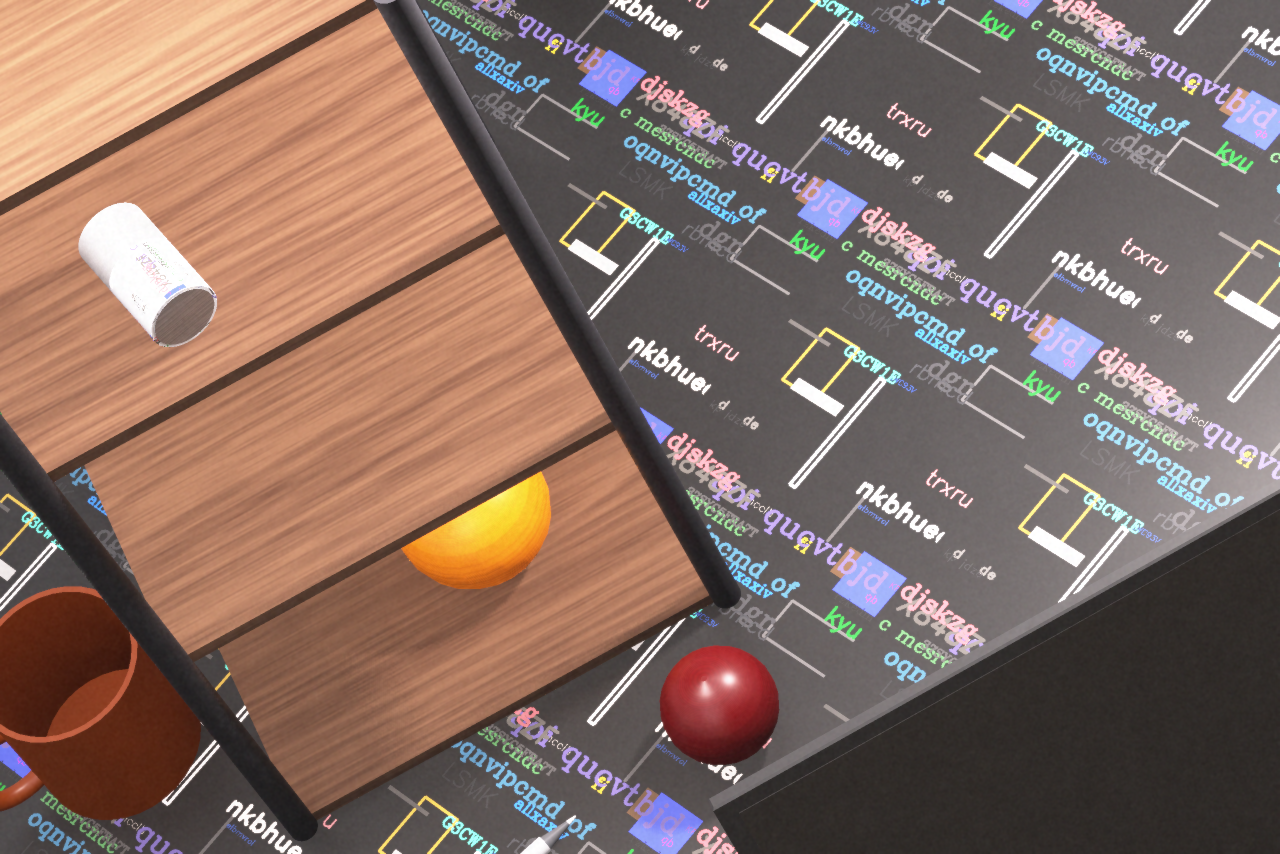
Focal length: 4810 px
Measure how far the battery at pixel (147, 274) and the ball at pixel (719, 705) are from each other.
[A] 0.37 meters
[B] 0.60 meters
A
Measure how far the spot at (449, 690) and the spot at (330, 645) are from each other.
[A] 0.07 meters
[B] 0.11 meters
A
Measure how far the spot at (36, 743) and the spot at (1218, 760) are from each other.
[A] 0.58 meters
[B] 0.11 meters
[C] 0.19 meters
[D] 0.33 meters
A
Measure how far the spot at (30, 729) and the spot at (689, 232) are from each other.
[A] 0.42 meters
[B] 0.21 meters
A
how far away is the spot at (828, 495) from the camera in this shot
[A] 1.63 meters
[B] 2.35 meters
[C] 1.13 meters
B
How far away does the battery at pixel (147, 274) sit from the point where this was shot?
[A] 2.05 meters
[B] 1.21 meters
A
